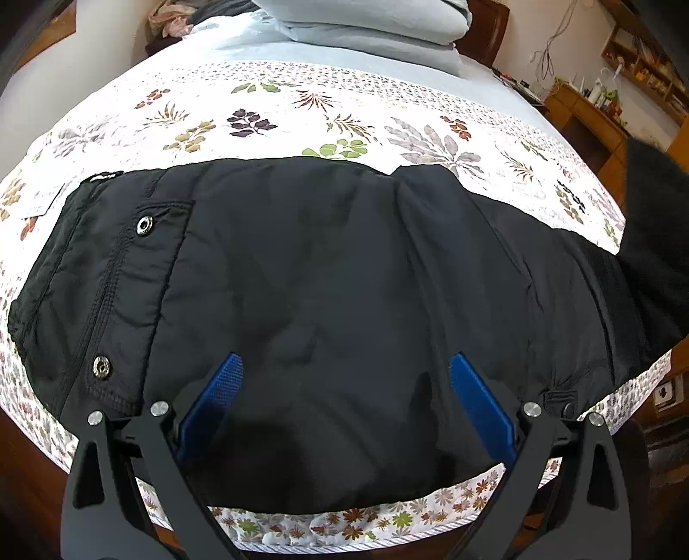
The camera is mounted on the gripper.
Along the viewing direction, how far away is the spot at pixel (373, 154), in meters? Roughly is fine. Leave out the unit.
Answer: 0.30
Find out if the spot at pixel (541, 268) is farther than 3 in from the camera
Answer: Yes.
